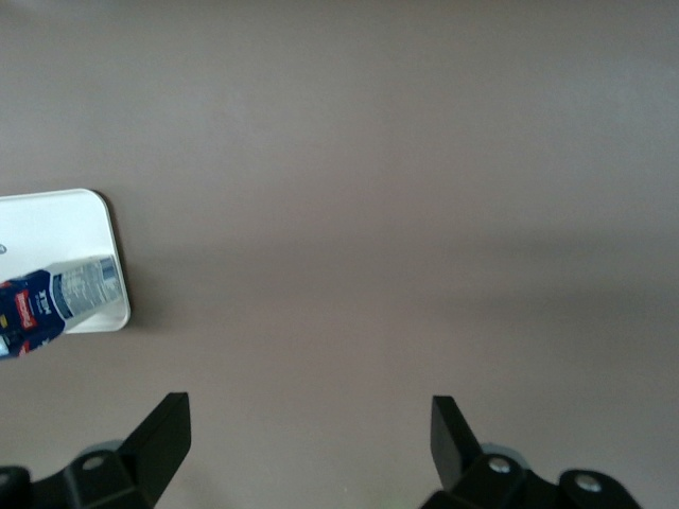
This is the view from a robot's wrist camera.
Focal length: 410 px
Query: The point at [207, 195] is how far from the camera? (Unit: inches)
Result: 23in.
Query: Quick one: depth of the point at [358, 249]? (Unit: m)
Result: 0.58m.
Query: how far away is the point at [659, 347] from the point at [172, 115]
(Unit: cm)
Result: 74cm.
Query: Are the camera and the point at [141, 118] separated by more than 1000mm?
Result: No.
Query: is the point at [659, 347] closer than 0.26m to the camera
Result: No.
